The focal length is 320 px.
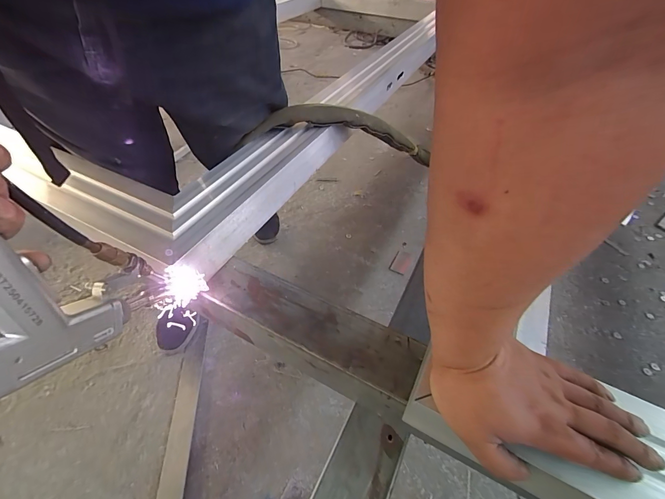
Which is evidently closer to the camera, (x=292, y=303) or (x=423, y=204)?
(x=292, y=303)

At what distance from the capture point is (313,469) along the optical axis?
0.66 metres

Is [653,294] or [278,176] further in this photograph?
[653,294]

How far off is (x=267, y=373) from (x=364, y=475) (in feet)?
1.55

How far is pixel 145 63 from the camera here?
39.2 centimetres

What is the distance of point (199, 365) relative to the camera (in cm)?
80.0

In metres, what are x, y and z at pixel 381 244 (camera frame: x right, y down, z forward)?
(0.169, -0.018, 1.100)

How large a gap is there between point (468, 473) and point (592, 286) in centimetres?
75.2

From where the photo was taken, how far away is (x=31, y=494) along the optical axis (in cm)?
62.5

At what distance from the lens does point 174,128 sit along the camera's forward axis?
2.012ft

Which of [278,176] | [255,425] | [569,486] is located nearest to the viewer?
[569,486]

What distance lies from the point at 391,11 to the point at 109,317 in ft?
5.64

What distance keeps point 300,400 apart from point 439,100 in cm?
75.7

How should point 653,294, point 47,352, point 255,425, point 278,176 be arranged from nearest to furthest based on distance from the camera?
point 47,352 → point 278,176 → point 255,425 → point 653,294

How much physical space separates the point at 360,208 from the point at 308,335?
0.87 metres

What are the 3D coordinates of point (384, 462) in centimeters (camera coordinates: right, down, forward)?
(6.2, 25.6, 38.1)

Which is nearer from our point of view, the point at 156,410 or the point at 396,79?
the point at 156,410

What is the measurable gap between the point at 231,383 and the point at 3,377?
63.6 cm

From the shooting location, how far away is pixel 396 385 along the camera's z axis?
365 millimetres

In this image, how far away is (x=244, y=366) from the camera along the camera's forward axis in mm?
803

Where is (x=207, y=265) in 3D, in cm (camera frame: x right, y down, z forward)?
(-17.3, 2.2, 43.9)

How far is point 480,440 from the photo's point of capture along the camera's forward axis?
0.807ft

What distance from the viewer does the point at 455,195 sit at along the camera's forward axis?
0.16 m
